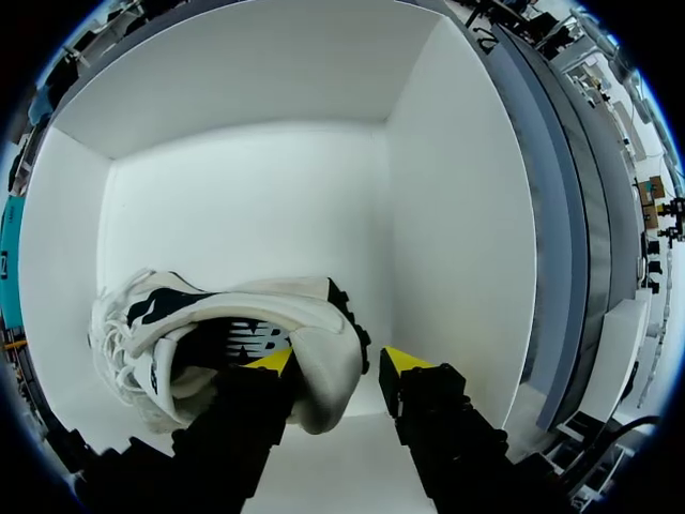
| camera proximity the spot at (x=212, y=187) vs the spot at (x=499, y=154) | the spot at (x=499, y=154) |
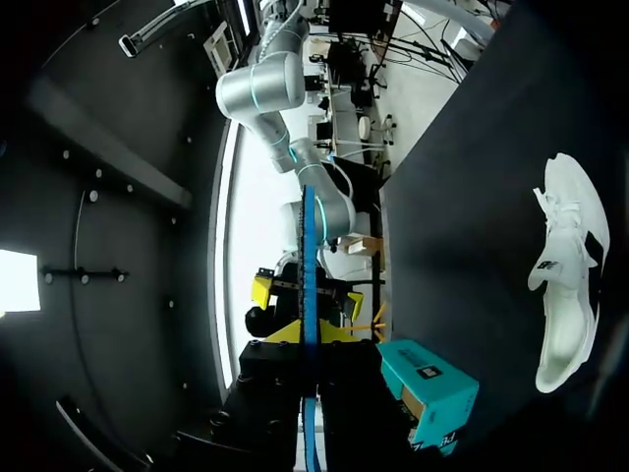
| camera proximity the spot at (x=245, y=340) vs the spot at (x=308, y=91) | the spot at (x=245, y=340) |
